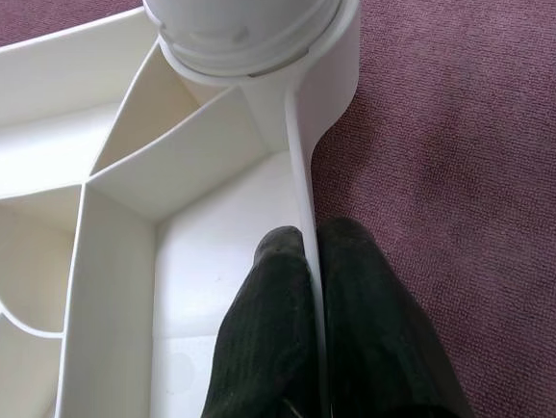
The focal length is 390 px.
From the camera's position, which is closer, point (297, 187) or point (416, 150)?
point (297, 187)

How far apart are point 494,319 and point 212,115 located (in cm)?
9.7

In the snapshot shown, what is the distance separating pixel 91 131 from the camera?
175 millimetres

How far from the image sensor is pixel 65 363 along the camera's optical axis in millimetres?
106

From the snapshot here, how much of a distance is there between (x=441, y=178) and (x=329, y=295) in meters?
0.077

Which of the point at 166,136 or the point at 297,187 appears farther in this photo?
the point at 166,136

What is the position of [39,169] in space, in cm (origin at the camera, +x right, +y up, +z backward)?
(-11.0, 1.9, -18.1)

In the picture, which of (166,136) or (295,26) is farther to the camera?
(166,136)

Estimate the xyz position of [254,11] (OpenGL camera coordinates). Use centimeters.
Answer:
(-0.5, 4.1, -8.0)

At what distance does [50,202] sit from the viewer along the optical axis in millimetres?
136

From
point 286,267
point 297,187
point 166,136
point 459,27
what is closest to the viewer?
point 286,267

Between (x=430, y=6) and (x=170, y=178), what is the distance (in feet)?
0.386

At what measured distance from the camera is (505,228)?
11.5cm

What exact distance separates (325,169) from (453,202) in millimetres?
42

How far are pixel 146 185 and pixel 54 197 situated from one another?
33mm

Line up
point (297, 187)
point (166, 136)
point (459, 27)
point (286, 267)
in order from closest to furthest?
point (286, 267) → point (297, 187) → point (166, 136) → point (459, 27)

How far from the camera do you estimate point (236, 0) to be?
7.8 cm

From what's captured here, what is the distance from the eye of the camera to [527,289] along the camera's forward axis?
0.354 ft

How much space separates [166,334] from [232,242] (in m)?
0.038

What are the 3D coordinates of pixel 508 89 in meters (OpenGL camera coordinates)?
(0.078, 0.040, -0.131)

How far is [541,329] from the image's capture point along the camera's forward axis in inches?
4.08

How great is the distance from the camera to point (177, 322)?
0.430 ft

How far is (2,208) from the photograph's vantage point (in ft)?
0.455
